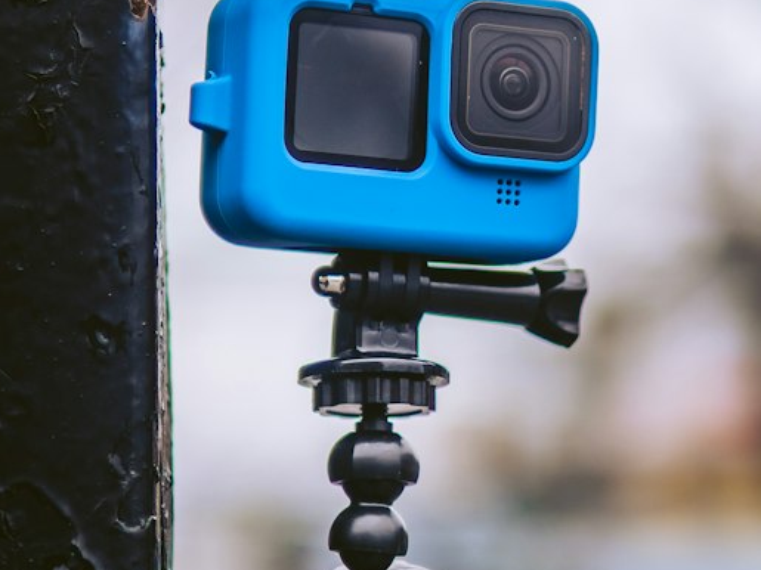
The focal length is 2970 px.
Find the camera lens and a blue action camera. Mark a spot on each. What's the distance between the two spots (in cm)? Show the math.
Camera lens: at (519, 80), depth ≈ 54.8 cm
Blue action camera: at (393, 120), depth ≈ 54.2 cm
Difference across the image ≈ 2.4 cm
Depth difference = 54.8 − 54.2 = 0.6 cm
Total distance = √(difference across the image² + depth difference²) = √(2.4² + 0.6²) = 2.5 cm
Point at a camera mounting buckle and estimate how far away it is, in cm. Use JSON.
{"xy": [401, 310], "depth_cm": 54.9}
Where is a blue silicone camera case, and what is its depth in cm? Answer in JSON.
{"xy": [367, 195], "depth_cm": 53.8}
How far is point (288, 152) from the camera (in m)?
0.531
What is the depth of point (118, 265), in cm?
53.2
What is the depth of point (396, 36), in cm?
54.2
